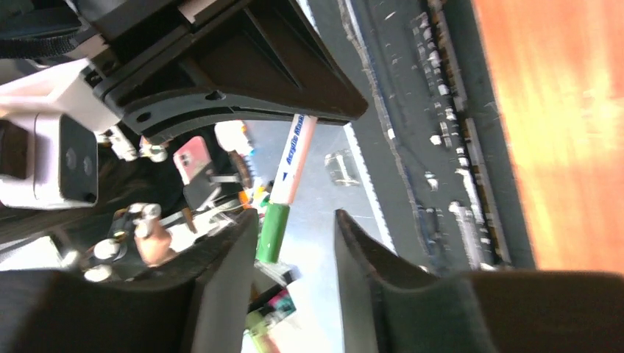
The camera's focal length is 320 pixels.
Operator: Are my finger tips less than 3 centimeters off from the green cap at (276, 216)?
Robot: Yep.
